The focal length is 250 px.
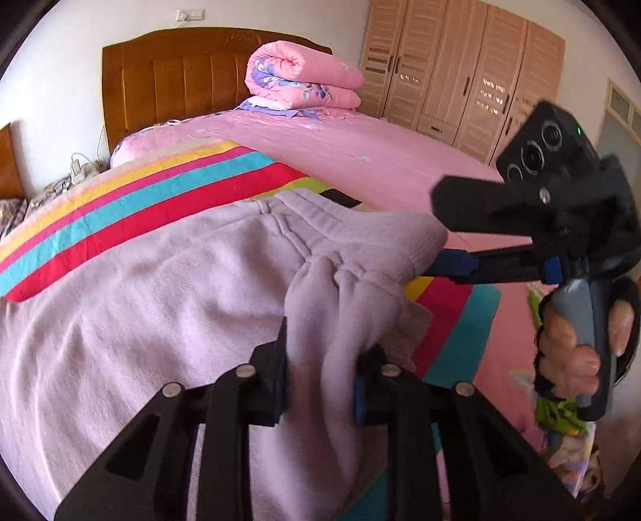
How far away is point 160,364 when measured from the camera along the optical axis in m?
0.107

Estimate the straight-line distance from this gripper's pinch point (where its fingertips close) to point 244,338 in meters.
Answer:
0.040

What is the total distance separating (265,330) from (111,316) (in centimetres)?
10.7

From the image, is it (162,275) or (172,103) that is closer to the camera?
(162,275)

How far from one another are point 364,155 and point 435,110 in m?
1.743

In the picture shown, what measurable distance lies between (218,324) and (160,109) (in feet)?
4.526

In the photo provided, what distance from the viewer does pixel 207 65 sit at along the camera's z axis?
95.1cm

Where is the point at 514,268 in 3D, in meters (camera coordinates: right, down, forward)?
(0.130, 0.003, 0.127)

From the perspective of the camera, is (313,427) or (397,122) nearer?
(313,427)

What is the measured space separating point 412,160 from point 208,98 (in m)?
1.157

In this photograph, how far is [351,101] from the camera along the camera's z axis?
133.3cm

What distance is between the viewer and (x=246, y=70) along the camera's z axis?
1.130m

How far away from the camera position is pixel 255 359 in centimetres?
8.6

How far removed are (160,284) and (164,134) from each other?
101.9 cm

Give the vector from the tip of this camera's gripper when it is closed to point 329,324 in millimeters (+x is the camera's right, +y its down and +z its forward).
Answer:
(5, -10, -30)

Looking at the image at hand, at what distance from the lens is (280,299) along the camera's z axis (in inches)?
5.57

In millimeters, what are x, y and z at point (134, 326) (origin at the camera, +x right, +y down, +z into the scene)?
(-113, 38, 117)

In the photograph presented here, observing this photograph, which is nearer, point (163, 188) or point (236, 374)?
point (236, 374)

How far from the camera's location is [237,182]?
28.1 centimetres

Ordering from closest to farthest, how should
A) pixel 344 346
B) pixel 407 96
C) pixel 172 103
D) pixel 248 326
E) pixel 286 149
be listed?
pixel 344 346, pixel 248 326, pixel 286 149, pixel 172 103, pixel 407 96

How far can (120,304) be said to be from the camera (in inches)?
4.85

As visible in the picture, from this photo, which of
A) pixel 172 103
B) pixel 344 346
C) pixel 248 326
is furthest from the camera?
pixel 172 103

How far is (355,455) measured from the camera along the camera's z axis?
7.4cm

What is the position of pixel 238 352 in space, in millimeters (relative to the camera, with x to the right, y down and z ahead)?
(-41, 45, 116)

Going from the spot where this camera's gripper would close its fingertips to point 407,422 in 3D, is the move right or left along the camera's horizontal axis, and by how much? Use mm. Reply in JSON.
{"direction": "right", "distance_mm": 24}

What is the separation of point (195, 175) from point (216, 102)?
126.0cm

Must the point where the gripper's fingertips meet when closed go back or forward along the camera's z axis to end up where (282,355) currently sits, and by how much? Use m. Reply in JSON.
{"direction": "back", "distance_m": 0.042}
